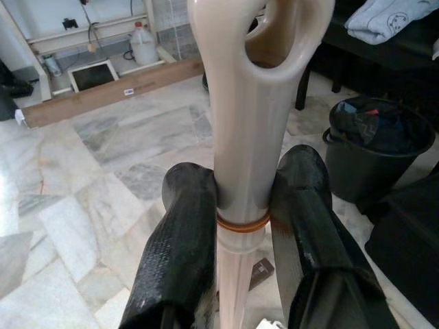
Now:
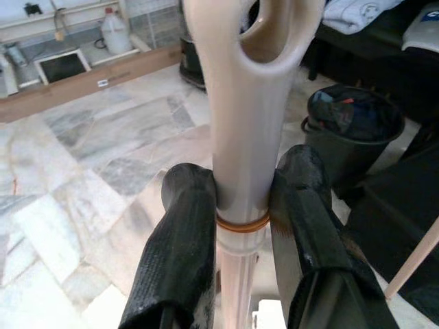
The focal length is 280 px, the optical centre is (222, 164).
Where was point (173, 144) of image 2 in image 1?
[193, 152]
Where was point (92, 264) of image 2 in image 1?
[108, 265]
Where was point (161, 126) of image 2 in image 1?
[182, 134]
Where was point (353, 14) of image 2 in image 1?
[380, 24]
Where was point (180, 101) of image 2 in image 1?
[201, 110]
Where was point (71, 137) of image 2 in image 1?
[96, 142]
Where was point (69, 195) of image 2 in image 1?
[91, 197]
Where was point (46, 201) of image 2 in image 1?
[69, 201]
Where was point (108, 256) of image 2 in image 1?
[123, 258]
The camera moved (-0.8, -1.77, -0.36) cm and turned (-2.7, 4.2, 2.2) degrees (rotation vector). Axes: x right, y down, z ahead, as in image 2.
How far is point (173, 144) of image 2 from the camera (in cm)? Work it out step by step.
Match in image 1: (193, 152)
Lens distortion: small
Without the rotation = (193, 152) rotated by (2.7, -4.2, -2.2) degrees = (171, 140)
Parallax in y = 140 - 144 = -4 px, too small to triangulate
Estimated depth: about 119.0 cm
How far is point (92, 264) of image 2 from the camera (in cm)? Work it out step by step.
Match in image 1: (108, 265)
Lens distortion: small
Without the rotation = (108, 265) rotated by (2.7, -4.2, -2.2) degrees = (89, 258)
Parallax in y = 258 - 264 = -6 px, too small to triangulate
Estimated depth: about 86.3 cm
